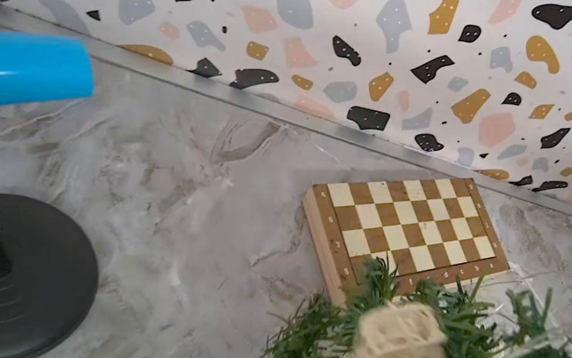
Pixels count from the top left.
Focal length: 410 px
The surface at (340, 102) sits 52.2 centimeters from the camera.
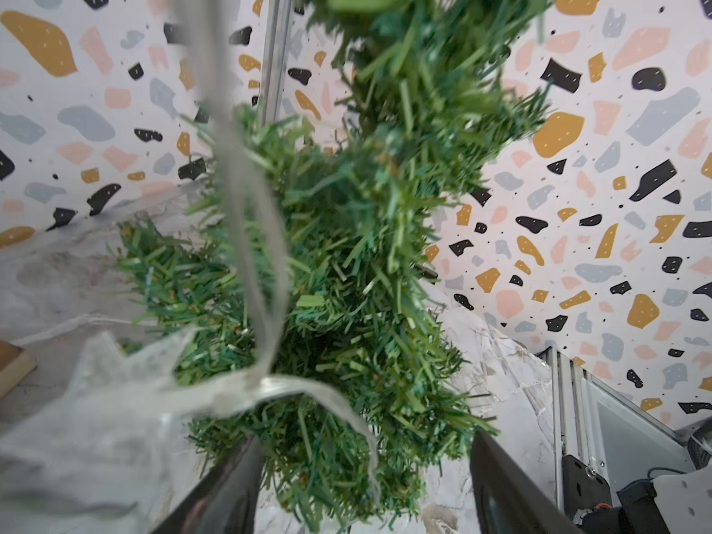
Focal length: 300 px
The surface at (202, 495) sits 6.5 centimeters from the camera.
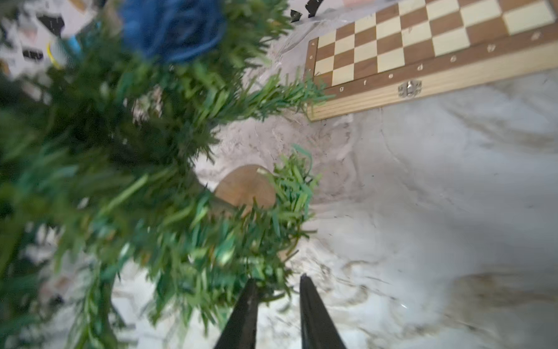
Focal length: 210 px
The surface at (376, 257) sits 18.8 centimeters from the camera.
